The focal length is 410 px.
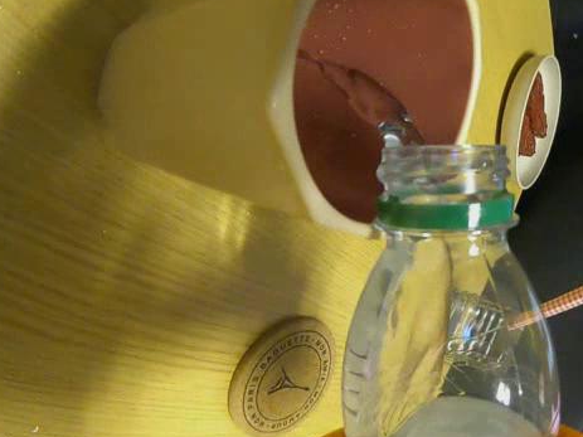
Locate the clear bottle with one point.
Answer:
(451, 379)

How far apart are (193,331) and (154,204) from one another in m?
0.079

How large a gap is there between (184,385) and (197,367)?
1.5cm

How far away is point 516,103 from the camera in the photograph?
404 millimetres

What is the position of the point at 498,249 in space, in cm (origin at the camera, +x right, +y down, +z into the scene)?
(4.5, 0.8, 8.2)

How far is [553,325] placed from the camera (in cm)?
49.6

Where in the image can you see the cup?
[296,71]

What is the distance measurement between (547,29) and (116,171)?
0.607 meters

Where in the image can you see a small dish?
[532, 117]

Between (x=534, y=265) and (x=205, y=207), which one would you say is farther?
(x=534, y=265)

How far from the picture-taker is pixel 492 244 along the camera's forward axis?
3.21 inches

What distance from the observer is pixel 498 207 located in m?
0.078

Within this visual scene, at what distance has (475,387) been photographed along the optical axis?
75 mm

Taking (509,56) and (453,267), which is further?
(509,56)

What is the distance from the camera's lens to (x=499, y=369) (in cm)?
7.5

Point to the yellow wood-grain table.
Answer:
[57, 291]

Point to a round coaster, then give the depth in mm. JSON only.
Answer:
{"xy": [281, 377], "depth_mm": 268}

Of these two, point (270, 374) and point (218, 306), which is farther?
point (270, 374)

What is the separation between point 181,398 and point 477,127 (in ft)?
1.276

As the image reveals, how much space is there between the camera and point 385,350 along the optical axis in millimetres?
86

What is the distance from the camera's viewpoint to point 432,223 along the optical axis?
0.080 m

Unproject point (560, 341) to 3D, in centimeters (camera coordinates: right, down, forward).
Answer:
(38.1, 20.9, 47.9)
